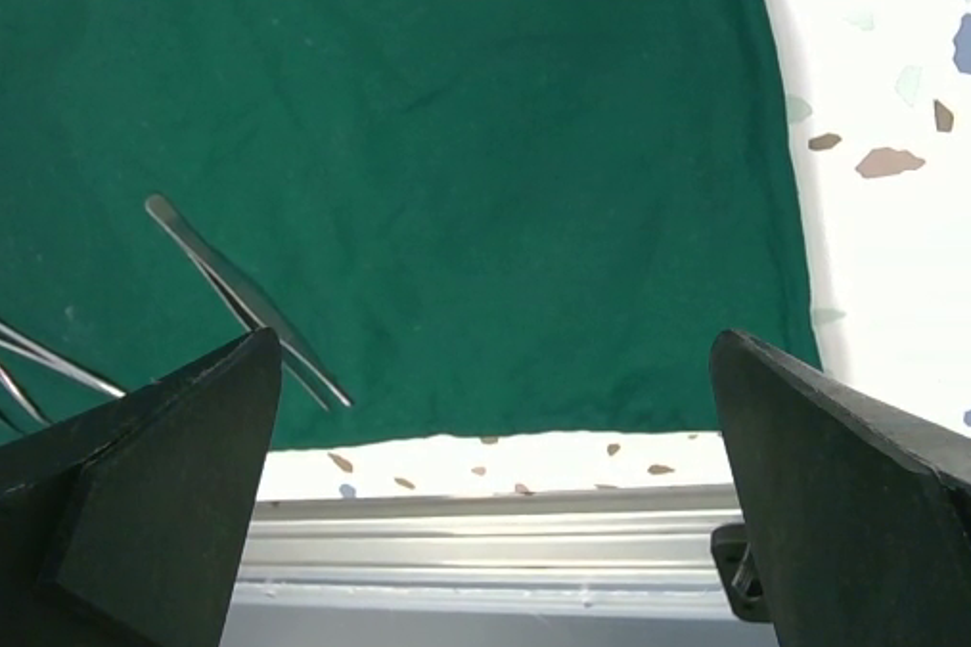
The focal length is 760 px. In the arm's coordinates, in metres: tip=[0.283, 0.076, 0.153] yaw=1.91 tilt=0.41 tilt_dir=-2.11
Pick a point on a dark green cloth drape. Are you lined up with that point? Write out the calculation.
Dark green cloth drape: at (429, 44)
Spot straight below the gripper: (606, 101)
Gap right in the picture ~ -0.065 m
Gap up in the picture ~ 0.015 m
Picture right, in the arm's axes = (cos(yaw), sin(yaw)) = (cos(1.91), sin(1.91)) = (-0.333, 0.943)
Picture up, in the arm's axes = (-sin(yaw), cos(yaw)) = (-0.943, -0.333)
Move = gap right * picture right + gap up * picture up = -0.065 * (-0.333, 0.943) + 0.015 * (-0.943, -0.333) = (0.008, -0.066) m
Target = tip + move = (0.283, 0.076) + (0.008, -0.066) = (0.291, 0.010) m
Length of the move = sqrt(0.008**2 + (-0.066)**2) = 0.066 m
Lined up (within 0.02 m)? 0.066 >= 0.02, so no
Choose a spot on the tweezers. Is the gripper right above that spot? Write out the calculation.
Tweezers: at (242, 295)
Spot straight below the gripper: (606, 101)
Gap right in the picture ~ -0.171 m
Gap up in the picture ~ -0.118 m
Picture right, in the arm's axes = (cos(yaw), sin(yaw)) = (cos(1.91), sin(1.91)) = (-0.333, 0.943)
Picture up, in the arm's axes = (-sin(yaw), cos(yaw)) = (-0.943, -0.333)
Move = gap right * picture right + gap up * picture up = -0.171 * (-0.333, 0.943) + (-0.118) * (-0.943, -0.333) = (0.168, -0.122) m
Target = tip + move = (0.283, 0.076) + (0.168, -0.122) = (0.451, -0.046) m
Length of the move = sqrt(0.168**2 + (-0.122)**2) = 0.208 m
Lined up (within 0.02 m)? 0.208 >= 0.02, so no
